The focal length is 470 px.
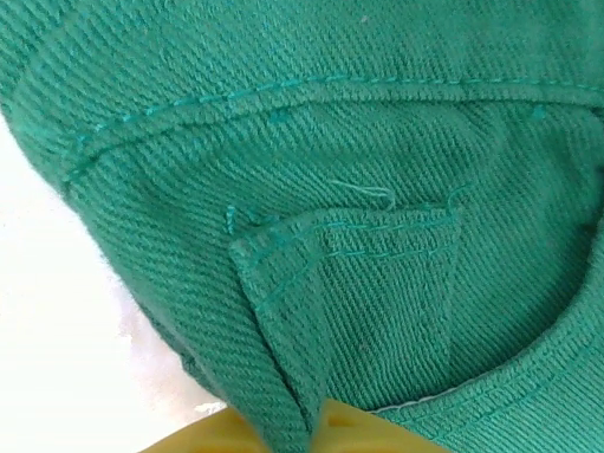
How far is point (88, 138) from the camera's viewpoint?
0.251 ft

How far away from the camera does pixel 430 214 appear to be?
0.327 ft

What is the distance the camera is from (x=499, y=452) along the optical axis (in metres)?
0.105

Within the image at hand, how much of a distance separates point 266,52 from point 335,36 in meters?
0.014

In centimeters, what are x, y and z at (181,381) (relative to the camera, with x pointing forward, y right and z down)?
(10.2, -2.7, 3.5)

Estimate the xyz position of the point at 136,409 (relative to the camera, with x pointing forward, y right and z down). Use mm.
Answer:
(102, -37, 41)

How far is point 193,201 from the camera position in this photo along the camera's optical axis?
0.082 meters

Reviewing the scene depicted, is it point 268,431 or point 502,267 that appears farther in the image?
point 502,267

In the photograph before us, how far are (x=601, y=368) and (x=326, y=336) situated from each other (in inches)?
2.82

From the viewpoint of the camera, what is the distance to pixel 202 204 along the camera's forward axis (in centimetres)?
8.2

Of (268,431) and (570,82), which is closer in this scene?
(268,431)

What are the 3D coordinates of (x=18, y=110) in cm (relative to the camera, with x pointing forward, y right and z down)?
(7.6, -4.7, -1.9)

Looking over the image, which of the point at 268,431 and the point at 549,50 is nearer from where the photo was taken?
the point at 268,431

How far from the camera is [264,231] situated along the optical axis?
0.085 metres

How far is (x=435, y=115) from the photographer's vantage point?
99 millimetres

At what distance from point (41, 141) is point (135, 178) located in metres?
0.016

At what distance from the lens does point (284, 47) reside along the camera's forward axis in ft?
0.291

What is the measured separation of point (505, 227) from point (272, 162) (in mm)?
56

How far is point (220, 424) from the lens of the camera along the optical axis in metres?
0.075

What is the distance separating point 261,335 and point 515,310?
6.5cm

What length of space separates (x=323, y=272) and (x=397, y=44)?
4.8 centimetres
